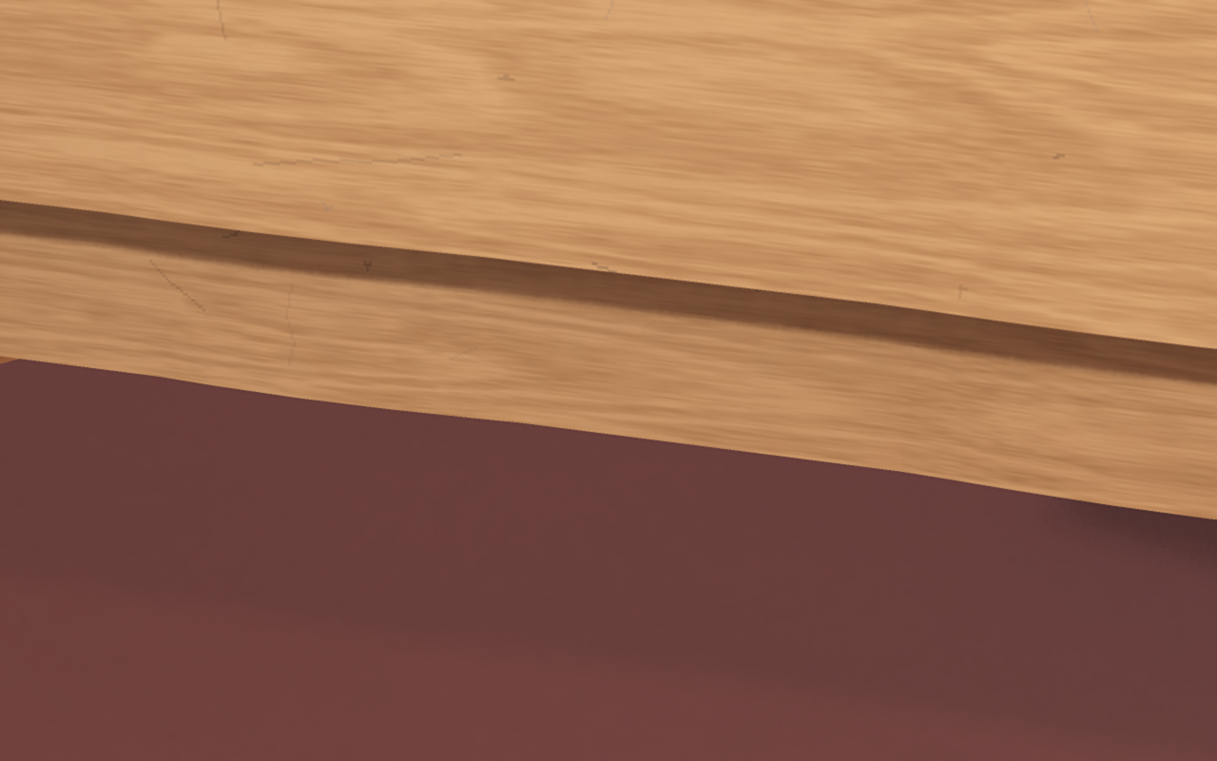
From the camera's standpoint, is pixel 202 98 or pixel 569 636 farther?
pixel 569 636

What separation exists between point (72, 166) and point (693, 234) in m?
0.10

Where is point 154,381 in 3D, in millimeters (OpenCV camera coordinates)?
(-109, 0, 1078)

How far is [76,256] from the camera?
0.72m

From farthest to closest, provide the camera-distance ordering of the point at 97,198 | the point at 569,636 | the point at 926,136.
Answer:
the point at 569,636, the point at 97,198, the point at 926,136

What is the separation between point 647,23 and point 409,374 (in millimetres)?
80

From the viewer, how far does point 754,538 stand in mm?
984

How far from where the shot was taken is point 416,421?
1.05 m

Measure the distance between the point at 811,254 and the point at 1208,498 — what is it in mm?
71

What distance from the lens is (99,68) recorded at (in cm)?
69.2

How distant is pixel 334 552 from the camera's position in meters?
0.97

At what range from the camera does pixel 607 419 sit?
2.308ft

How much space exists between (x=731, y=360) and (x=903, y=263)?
0.04m

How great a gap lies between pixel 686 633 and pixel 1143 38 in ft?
1.03

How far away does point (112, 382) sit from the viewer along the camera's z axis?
1076 millimetres

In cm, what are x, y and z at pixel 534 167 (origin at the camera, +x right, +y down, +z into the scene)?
(-1.1, -3.2, 67.4)

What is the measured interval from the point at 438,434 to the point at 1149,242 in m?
0.42

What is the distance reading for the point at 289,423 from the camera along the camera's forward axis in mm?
1050

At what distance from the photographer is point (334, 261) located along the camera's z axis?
0.71 m

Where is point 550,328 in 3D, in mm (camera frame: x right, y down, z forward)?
(-9, -8, 701)

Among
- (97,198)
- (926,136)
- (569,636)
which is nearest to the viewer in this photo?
(926,136)

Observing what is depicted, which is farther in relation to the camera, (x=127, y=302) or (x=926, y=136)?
(x=127, y=302)
